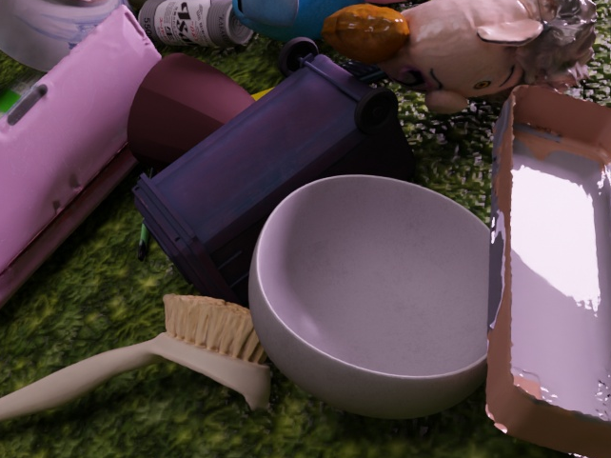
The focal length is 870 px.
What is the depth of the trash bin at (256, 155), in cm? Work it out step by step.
Opposite edges: (166, 256), (388, 89)
Real size ~ 17.5 cm
Size in the image = sqrt((388 - 166)**2 + (256 - 89)**2) = 278 px
Distance = focal length * real size / size in the image = 870 * 17.5 / 278 = 54.8 cm
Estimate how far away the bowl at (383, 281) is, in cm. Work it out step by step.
Opposite edges: (369, 175), (369, 417)
Real size ~ 12.6 cm
Size in the image = 417 - 175 = 242 px
Distance = focal length * real size / size in the image = 870 * 12.6 / 242 = 45.3 cm
